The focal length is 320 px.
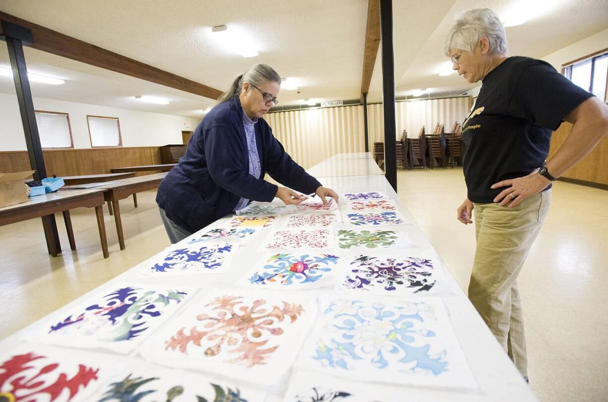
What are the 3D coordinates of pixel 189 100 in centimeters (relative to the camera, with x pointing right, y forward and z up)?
(-331, 935, 289)

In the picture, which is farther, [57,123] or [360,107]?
[360,107]

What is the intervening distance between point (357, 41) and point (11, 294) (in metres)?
5.28

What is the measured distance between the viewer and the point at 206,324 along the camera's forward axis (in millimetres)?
653

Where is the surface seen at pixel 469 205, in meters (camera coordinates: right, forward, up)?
(0.82, 1.62, -0.02)

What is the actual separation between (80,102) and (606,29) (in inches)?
444

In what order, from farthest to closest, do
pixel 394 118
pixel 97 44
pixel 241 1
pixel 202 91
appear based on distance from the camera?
pixel 202 91, pixel 97 44, pixel 241 1, pixel 394 118

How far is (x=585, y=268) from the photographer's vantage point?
2.54m

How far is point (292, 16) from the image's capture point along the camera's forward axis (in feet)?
13.1

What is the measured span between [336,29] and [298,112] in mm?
8367

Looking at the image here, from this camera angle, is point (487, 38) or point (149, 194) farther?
point (149, 194)

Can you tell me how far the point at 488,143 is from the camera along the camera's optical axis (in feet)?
3.91

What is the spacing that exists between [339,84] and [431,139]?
3.69m

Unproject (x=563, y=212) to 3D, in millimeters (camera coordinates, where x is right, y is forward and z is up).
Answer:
(3358, 4199, -154)

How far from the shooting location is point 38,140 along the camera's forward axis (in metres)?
3.90

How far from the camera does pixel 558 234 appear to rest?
336 centimetres

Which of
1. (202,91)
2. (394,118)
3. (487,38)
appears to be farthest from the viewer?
(202,91)

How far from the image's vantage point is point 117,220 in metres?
3.93

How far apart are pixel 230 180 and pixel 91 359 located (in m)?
0.93

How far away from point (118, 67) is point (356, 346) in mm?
5865

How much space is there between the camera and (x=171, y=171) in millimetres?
1688

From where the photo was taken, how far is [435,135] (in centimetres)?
1062

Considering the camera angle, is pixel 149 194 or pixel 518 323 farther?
pixel 149 194
